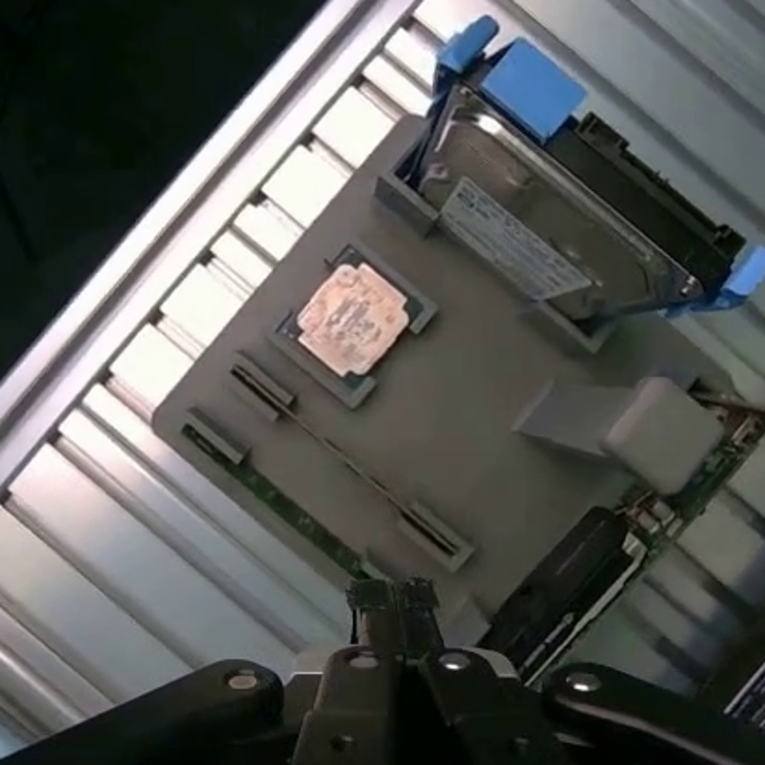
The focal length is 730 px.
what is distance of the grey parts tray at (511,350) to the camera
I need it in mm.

364 mm

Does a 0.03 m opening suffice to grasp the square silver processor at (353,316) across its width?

no

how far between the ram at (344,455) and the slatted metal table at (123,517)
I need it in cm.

12.3 cm

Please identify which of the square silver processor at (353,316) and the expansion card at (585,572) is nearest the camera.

the expansion card

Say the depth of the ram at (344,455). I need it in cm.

33.6 cm

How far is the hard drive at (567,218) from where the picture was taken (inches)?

9.3 in

